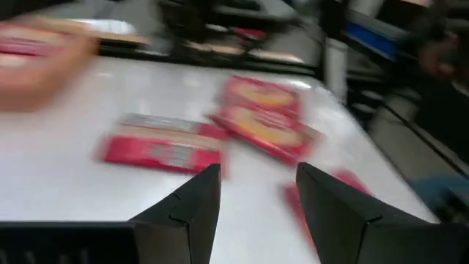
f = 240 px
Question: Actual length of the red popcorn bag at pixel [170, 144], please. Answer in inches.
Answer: 6.0 inches

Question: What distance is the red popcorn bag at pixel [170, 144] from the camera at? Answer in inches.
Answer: 12.5 inches

